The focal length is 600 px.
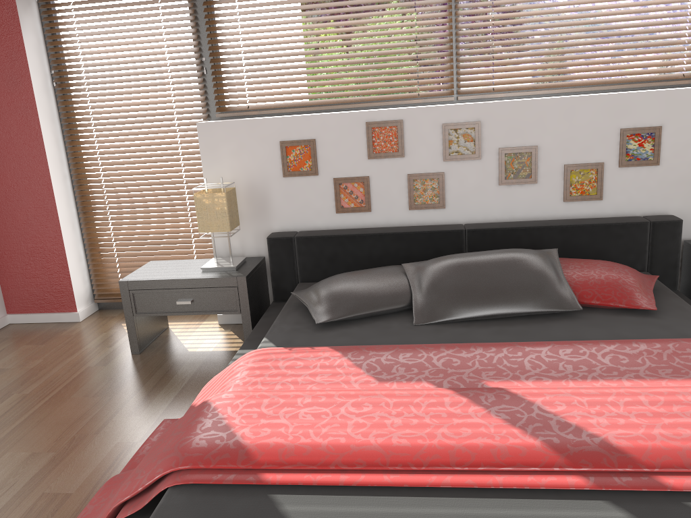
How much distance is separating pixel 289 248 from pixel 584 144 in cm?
166

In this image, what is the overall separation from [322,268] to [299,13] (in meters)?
1.45

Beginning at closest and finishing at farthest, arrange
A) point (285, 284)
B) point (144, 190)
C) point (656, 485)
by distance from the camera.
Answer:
point (656, 485) → point (285, 284) → point (144, 190)

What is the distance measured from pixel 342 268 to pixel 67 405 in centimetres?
150

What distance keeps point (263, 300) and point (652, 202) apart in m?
2.18

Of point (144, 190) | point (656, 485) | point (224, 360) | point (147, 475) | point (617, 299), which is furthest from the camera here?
point (144, 190)

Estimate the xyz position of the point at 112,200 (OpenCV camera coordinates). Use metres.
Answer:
(-1.50, -0.37, 3.84)

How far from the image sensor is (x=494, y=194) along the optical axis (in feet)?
10.7

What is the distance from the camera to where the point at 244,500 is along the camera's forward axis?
1515 mm

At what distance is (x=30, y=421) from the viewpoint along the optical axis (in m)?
2.63

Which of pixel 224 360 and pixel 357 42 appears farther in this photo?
pixel 357 42

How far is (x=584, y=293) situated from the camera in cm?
261

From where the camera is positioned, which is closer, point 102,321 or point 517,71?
point 517,71

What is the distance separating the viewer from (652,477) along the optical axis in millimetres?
1456

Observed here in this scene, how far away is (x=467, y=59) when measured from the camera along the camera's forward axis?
336 cm

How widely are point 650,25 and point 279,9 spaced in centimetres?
202

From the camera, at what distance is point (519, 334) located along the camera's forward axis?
241cm

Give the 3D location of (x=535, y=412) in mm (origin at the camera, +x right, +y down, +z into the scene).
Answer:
(548, 443, 1728)

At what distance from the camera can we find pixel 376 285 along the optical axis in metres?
2.76

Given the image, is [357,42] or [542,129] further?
[357,42]

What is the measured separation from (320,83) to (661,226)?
2.00 m

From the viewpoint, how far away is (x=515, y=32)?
3344 millimetres

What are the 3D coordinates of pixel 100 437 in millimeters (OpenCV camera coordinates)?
(-1007, 735, 2463)
